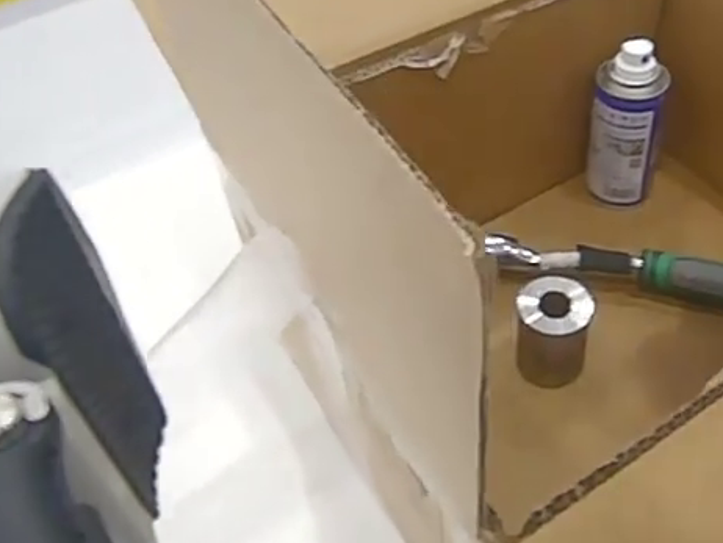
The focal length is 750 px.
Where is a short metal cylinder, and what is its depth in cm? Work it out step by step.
Pixel: (557, 310)
Edges: (555, 276), (555, 385)
Span in pixels = 385 - 276 = 109 px
Physical span: about 5.8 cm
Distance from the camera = focal length * physical span / span in pixels = 750 * 5.8 / 109 = 39.9 cm
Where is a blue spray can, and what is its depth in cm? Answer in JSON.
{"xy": [628, 108], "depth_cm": 44.2}
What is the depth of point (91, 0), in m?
2.006
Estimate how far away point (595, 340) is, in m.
0.427
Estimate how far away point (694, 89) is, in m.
0.474
